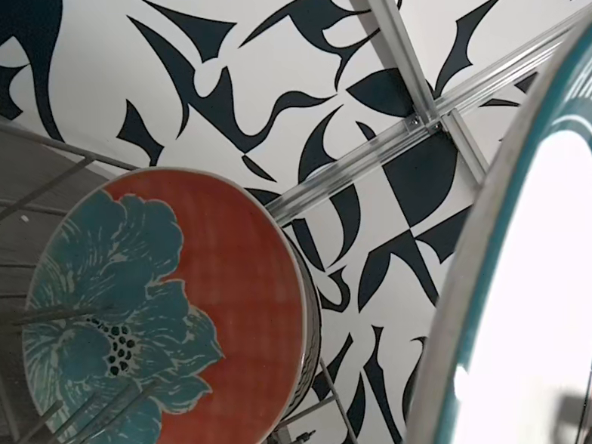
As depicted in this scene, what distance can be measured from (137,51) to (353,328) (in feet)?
1.595

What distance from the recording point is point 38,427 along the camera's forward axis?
0.400m

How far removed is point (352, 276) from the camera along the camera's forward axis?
0.863 meters

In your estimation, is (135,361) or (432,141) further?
(432,141)

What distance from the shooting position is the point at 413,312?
801 mm

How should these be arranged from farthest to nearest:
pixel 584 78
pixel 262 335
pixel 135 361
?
pixel 135 361 → pixel 262 335 → pixel 584 78

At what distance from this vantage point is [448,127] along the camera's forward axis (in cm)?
86.5

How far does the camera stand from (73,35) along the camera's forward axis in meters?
0.589

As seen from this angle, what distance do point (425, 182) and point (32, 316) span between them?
0.627 metres

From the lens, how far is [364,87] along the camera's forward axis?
2.651 ft

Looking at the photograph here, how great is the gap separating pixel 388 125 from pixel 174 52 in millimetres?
402

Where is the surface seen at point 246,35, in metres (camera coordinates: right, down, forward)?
(-0.053, -0.215, 0.663)

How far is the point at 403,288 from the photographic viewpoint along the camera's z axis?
82.0cm

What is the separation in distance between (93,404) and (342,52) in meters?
0.532

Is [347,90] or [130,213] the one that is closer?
[130,213]

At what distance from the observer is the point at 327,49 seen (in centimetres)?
72.1

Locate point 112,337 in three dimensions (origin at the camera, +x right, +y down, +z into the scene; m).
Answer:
(-0.132, 0.082, 0.405)

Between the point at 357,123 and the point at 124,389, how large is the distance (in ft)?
1.961

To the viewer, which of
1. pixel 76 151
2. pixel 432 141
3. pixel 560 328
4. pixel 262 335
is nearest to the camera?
pixel 560 328

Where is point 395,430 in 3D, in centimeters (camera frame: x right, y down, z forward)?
(15.9, 30.6, 76.1)

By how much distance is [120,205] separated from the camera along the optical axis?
0.410 meters

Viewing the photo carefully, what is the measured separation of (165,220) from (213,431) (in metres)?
0.149

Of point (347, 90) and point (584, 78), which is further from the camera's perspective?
point (347, 90)
